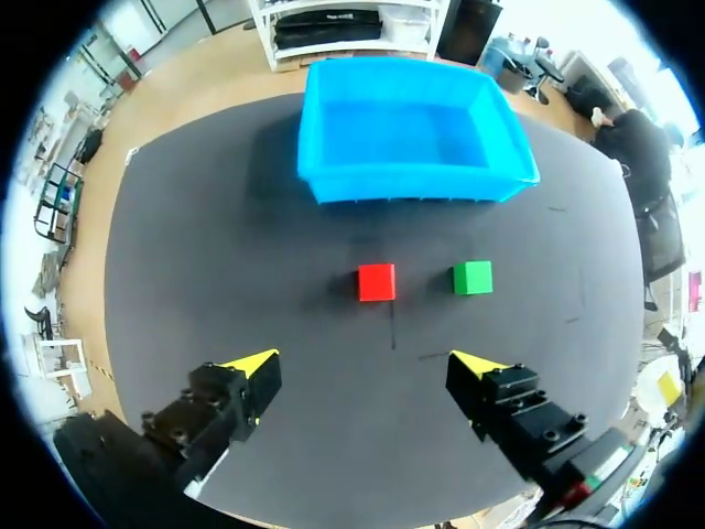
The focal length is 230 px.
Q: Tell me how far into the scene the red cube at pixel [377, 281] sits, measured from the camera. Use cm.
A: approximately 19.5 centimeters
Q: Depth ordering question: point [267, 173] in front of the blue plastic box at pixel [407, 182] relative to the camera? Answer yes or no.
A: no
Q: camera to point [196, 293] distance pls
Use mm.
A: approximately 219 millimeters
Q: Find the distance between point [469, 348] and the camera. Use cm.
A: approximately 21.7 centimeters
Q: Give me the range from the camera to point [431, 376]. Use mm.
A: approximately 214 millimeters
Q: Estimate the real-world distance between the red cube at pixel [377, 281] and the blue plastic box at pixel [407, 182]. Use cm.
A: approximately 9.1 centimeters
